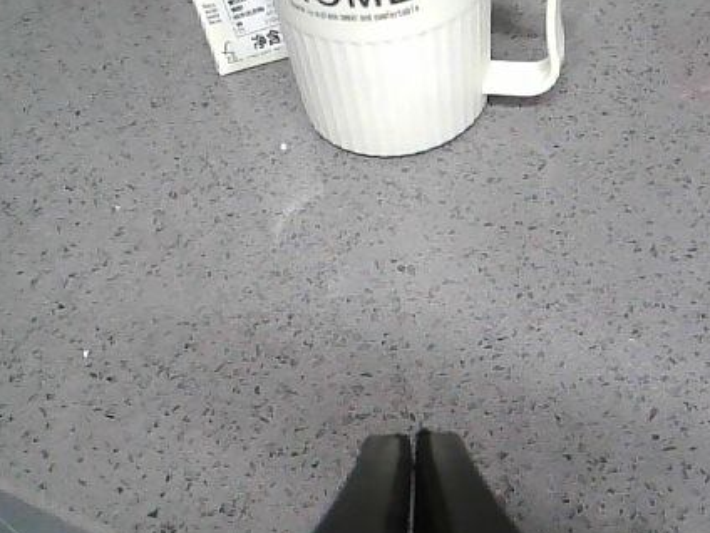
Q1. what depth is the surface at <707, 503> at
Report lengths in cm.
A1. About 21.5 cm from the camera.

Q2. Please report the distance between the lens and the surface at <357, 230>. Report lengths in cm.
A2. It's roughly 30.0 cm from the lens.

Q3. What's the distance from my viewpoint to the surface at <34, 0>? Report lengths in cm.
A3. It's about 42.9 cm away.

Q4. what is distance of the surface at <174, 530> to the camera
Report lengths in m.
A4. Somewhere near 0.237 m.

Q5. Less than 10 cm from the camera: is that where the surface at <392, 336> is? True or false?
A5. false

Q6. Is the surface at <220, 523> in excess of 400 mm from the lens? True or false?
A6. false

